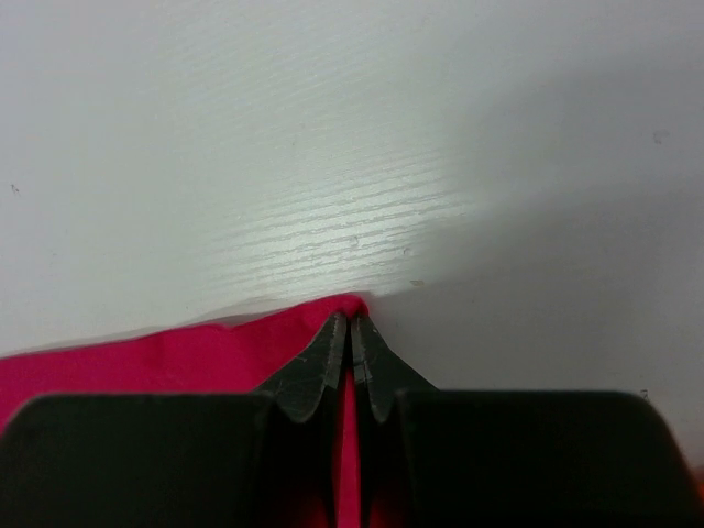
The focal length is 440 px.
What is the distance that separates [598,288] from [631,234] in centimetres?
1.8

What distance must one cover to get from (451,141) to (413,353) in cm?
7.1

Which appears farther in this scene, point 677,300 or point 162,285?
point 162,285

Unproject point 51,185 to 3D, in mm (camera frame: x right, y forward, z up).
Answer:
(-124, 179, 32)

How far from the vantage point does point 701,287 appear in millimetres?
122

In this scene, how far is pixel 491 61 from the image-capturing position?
128 mm

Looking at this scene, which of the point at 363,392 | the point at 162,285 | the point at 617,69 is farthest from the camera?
the point at 162,285

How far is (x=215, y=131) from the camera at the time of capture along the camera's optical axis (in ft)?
0.51

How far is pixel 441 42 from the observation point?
131 millimetres

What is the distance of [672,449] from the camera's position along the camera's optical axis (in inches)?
1.23

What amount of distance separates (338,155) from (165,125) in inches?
2.69

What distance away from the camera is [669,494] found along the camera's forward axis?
2.8 centimetres

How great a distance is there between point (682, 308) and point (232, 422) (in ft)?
0.46

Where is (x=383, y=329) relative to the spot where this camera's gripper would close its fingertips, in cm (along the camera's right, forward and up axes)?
(1.2, 0.0, -0.2)

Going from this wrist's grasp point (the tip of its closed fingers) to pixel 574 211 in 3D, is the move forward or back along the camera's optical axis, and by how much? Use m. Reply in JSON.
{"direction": "back", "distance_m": 0.021}

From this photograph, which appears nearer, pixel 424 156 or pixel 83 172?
pixel 424 156

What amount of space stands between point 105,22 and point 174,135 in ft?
0.17

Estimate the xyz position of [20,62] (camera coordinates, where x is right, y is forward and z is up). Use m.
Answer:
(-0.134, 0.175, 0.082)

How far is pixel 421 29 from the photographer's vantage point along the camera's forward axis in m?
0.13

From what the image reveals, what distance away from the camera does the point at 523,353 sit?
0.14 meters

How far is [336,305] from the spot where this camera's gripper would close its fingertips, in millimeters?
7

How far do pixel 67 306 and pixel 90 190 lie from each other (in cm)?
5.2

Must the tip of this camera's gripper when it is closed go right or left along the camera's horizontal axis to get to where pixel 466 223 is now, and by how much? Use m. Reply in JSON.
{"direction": "right", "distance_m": 0.037}

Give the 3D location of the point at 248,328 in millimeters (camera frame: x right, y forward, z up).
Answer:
(-37, 159, -24)

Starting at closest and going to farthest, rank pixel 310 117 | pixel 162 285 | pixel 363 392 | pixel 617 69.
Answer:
1. pixel 363 392
2. pixel 617 69
3. pixel 310 117
4. pixel 162 285

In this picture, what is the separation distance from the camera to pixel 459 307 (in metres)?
0.14

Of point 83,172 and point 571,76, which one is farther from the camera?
point 83,172
